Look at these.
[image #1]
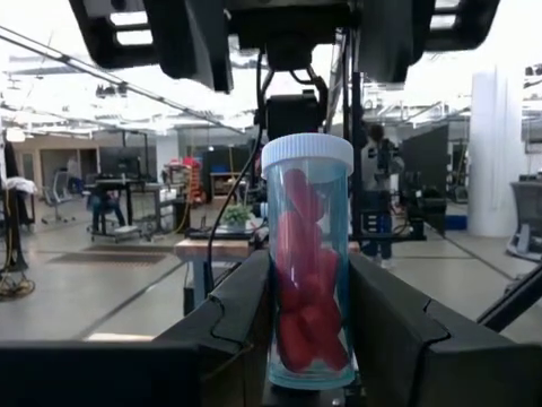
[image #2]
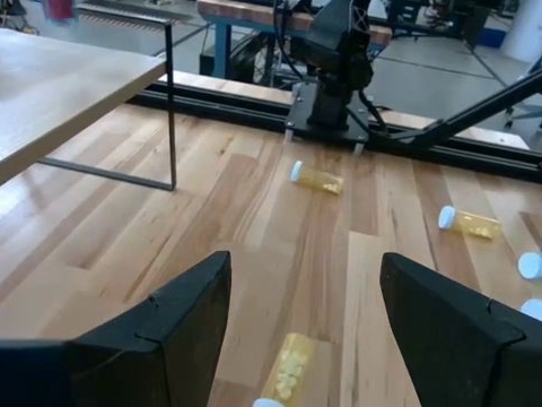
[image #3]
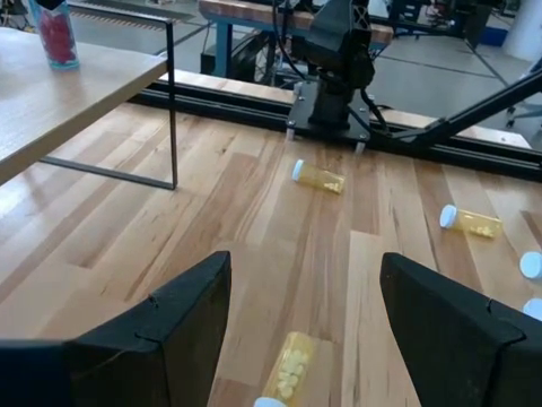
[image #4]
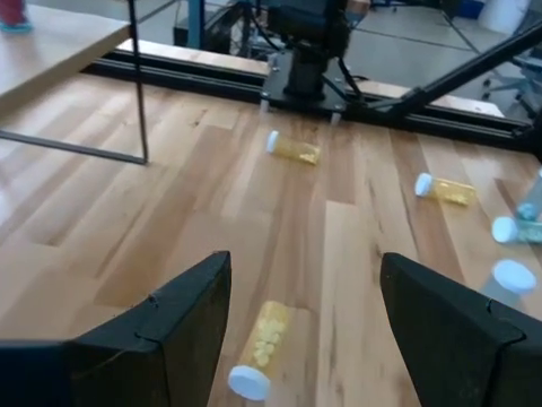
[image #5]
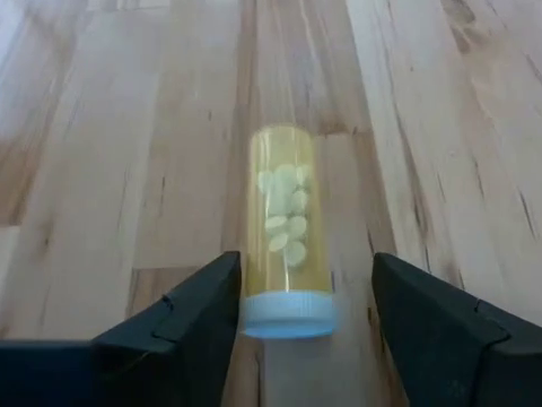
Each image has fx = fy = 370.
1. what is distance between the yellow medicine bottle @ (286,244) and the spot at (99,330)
Around 0.06 m.
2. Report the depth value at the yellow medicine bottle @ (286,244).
Around 0.10 m.
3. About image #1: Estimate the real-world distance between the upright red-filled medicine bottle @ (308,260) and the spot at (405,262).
Around 4.13 m.
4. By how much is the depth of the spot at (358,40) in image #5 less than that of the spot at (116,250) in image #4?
0.15 m.
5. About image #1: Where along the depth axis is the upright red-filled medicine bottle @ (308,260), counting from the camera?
Around 0.09 m.
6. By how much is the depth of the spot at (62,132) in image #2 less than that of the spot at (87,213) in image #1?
5.07 m.
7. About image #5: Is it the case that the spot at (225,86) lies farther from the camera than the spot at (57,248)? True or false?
True.
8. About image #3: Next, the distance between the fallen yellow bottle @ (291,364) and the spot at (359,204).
Around 0.23 m.
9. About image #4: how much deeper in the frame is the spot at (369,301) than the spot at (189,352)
Around 0.23 m.
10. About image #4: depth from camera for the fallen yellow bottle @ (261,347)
Around 0.26 m.
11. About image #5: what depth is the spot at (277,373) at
Around 0.10 m.
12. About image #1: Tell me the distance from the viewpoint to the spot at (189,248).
Around 1.51 m.
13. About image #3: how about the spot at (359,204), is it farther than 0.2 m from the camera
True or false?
True.
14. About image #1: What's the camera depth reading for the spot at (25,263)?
Around 3.71 m.
